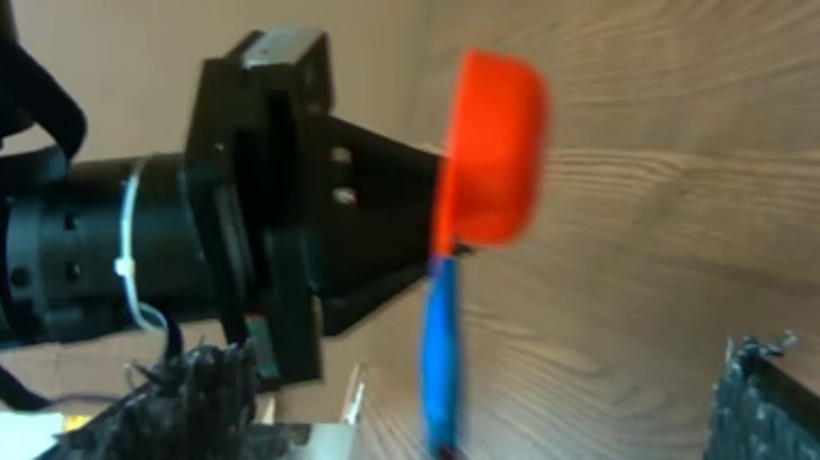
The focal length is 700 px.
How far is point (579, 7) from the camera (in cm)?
63.2
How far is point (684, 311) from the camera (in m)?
0.453
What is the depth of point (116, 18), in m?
0.761
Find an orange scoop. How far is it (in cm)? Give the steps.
Position in the image: (491, 167)
Opposite edges: (476, 244), (513, 59)
Span in the image = √((513 − 476)² + (244 − 59)²) = 189 px
Actual span ≈ 5.8 cm
Distance = focal length × actual span / span in the image = 700 × 5.8 / 189 = 21.5 cm
